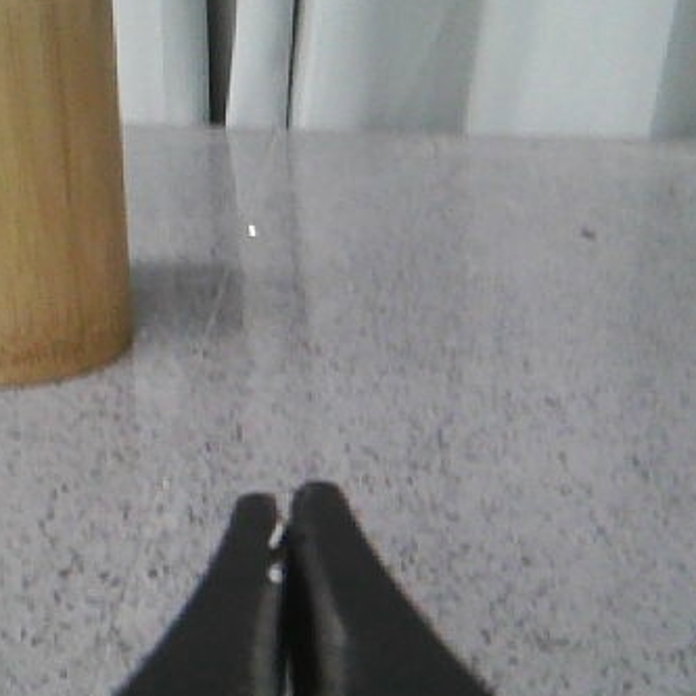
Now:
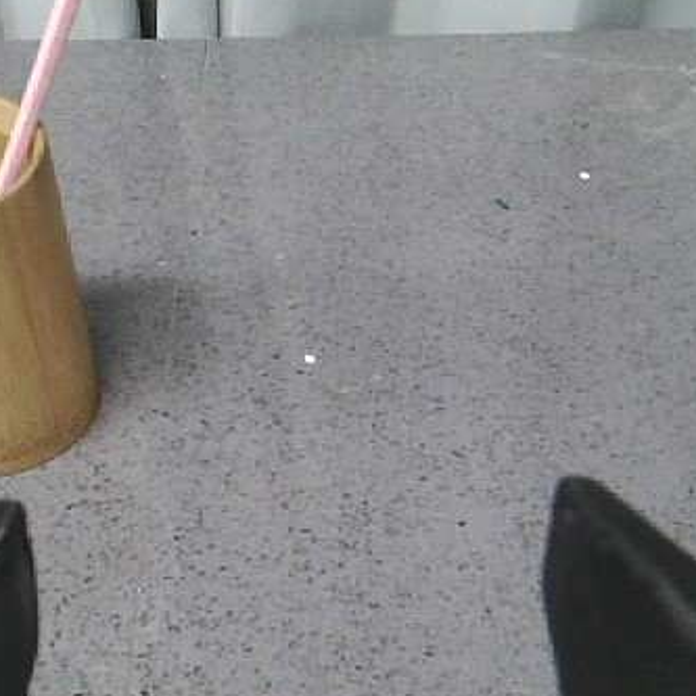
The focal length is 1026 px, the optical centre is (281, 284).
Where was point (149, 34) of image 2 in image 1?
[218, 121]
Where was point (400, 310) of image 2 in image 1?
[477, 298]
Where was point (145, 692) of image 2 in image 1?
[153, 573]
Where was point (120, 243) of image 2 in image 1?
[170, 239]
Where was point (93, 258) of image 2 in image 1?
[140, 245]
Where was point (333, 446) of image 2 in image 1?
[400, 388]
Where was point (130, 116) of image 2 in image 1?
[192, 166]
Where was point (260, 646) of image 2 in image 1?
hidden
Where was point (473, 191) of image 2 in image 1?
[554, 225]
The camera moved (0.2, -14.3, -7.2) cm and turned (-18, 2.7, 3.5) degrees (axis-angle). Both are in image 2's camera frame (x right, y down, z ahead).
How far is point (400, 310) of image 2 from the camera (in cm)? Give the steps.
Same point in image 1: (477, 298)
Lens distortion: small
Without the rotation = (477, 298) rotated by (18, -2.7, -3.5) degrees = (425, -44)
Disparity in y = -44 - 310 = -354 px
Pixels from centre = -44 - 284 = -328 px
Depth = (focal length * move down - pixels from centre * move ahead) / disparity = (1026 * (-14.3) - (-328) * (-7.2)) / (-354) = (-14671.8 - 2361.6) / (-354) = -17033.4 / (-354) = 48.1 cm
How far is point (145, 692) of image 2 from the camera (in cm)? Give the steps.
Same point in image 1: (153, 573)
Lens distortion: small
Without the rotation = (153, 573) rotated by (18, -2.7, -3.5) degrees = (117, 253)
Disparity in y = 253 - 692 = -439 px
Pixels from centre = 253 - 284 = -31 px
Depth = (focal length * move down - pixels from centre * move ahead) / disparity = (1026 * (-14.3) - (-31) * (-7.2)) / (-439) = (-14671.8 - 223.2) / (-439) = -14895 / (-439) = 33.9 cm
